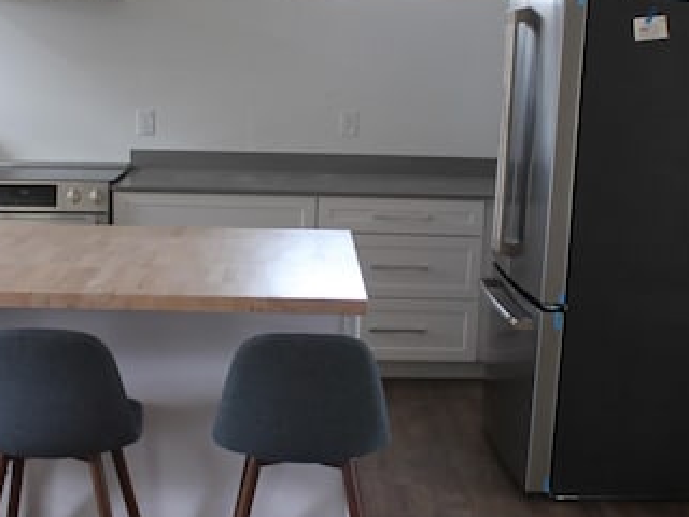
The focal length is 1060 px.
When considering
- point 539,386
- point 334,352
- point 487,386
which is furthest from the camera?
point 487,386

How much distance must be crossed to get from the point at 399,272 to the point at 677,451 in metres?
1.57

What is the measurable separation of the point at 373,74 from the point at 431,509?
2.39 metres

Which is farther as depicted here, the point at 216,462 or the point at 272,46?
the point at 272,46

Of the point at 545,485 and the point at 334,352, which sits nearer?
the point at 334,352

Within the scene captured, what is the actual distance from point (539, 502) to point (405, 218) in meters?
1.52

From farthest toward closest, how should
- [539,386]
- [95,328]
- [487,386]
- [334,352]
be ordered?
[487,386] > [539,386] > [95,328] > [334,352]

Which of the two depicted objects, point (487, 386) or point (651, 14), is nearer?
point (651, 14)

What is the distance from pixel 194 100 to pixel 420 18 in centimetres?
117

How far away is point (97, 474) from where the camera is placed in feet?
8.32

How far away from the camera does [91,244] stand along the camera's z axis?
9.94 ft

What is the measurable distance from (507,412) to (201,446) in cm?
135

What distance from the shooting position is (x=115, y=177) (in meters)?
4.73

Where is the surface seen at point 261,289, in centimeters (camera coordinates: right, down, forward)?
(-20, 7, 255)

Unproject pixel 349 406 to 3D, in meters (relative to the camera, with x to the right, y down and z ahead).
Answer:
(0.01, 0.34, 2.42)

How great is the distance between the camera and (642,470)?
141 inches

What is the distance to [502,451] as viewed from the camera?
3.88m

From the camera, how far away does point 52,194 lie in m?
4.59

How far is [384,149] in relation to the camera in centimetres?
522

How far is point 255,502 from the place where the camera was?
2.91m

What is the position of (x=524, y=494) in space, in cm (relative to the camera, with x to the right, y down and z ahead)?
(62, 81, 363)

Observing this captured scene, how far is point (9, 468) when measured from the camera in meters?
2.83

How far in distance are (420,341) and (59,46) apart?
86.9 inches
